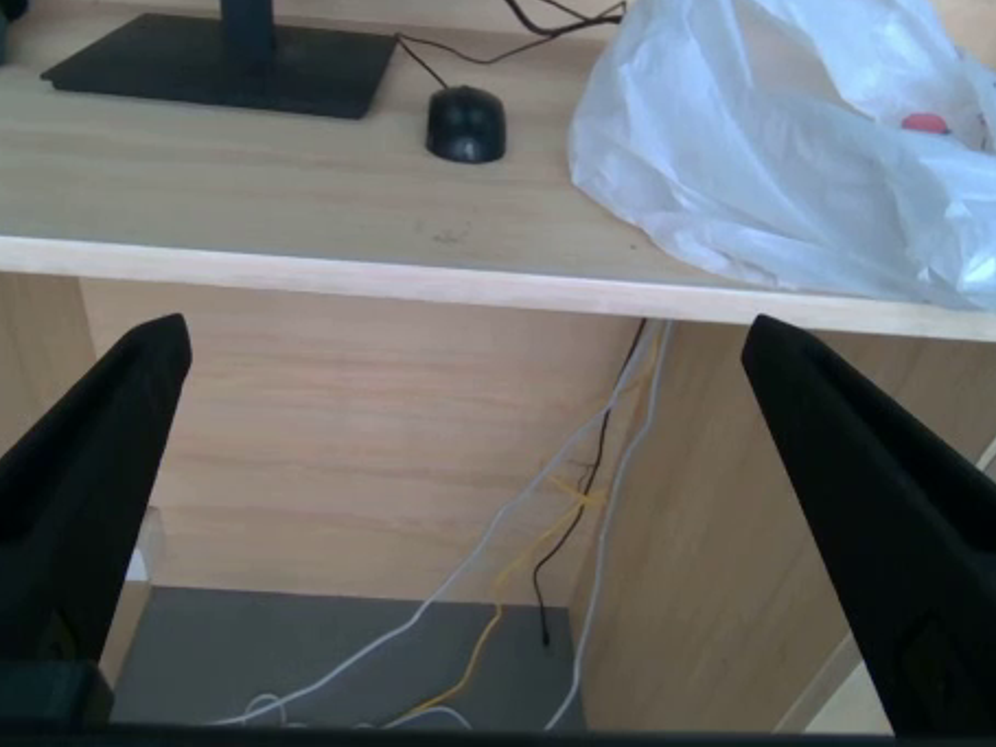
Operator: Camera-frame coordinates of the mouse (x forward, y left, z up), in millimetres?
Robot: 444, -30, 152
